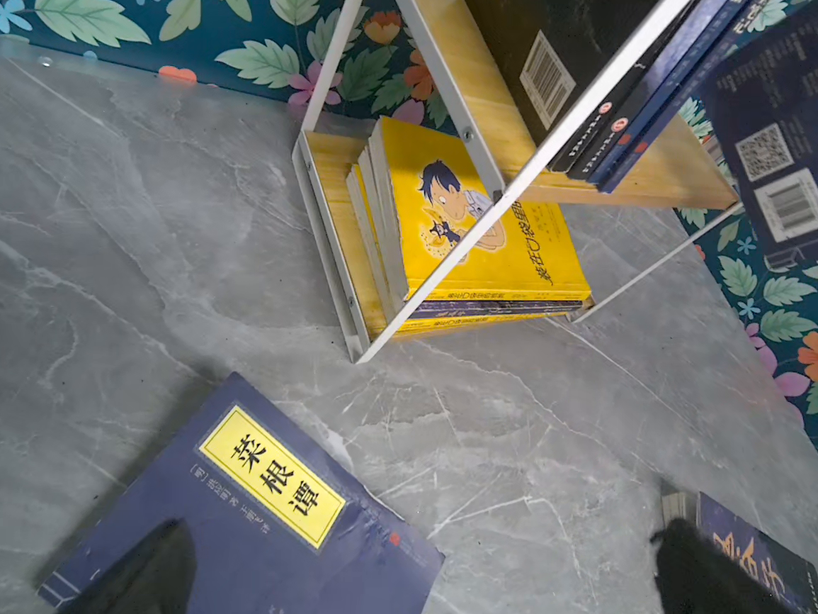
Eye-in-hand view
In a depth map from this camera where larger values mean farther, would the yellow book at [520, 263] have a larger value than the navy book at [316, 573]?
yes
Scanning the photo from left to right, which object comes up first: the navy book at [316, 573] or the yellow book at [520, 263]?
the navy book
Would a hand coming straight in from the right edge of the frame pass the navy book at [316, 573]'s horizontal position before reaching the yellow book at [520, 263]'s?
no
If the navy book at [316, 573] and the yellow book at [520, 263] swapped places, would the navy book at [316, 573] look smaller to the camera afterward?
yes
